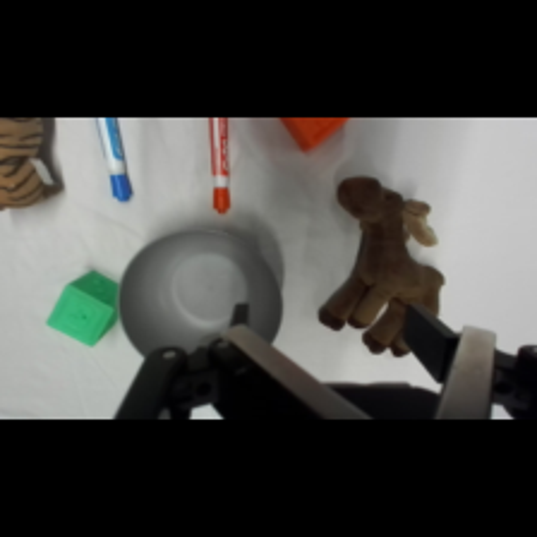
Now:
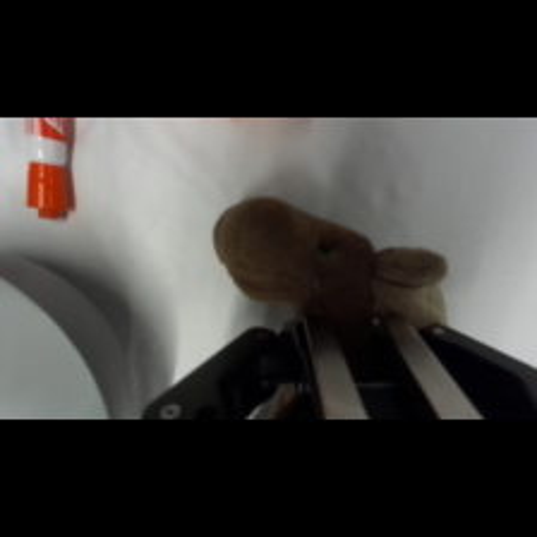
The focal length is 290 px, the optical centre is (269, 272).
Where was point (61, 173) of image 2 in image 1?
[226, 190]
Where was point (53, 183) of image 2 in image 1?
[224, 196]
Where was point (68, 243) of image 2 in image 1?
[228, 223]
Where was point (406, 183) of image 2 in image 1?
[386, 173]
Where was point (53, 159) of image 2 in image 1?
[224, 184]
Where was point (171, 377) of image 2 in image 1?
[281, 283]
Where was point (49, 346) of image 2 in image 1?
[222, 275]
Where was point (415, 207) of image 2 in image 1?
[391, 184]
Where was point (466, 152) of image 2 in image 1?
[412, 155]
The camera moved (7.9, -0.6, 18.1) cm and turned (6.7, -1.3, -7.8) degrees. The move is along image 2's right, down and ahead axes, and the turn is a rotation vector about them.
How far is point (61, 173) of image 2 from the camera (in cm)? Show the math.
Match in image 1: (226, 190)
Lens distortion: small
Without the rotation = (226, 190) rotated by (-6.7, 1.3, 7.8) degrees = (243, 221)
Parallax in x = 243 − 61 = 182 px
Pixels from centre = 243 − 269 = -26 px
Depth = (focal length × move right − pixels from centre × move ahead) / parallax = (290 × 7.9 − (-26) × 18.1) / 182 = (2291 − (-470.6)) / 182 = 2761.6 / 182 = 15.2 cm
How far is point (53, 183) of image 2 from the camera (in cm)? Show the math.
Match in image 1: (224, 196)
Lens distortion: small
Without the rotation = (224, 196) rotated by (-6.7, 1.3, 7.8) degrees = (240, 227)
Parallax in x = 240 − 53 = 187 px
Pixels from centre = 240 − 269 = -29 px
Depth = (focal length × move right − pixels from centre × move ahead) / parallax = (290 × 7.9 − (-29) × 18.1) / 187 = (2291 − (-524.9)) / 187 = 2815.9 / 187 = 15.1 cm
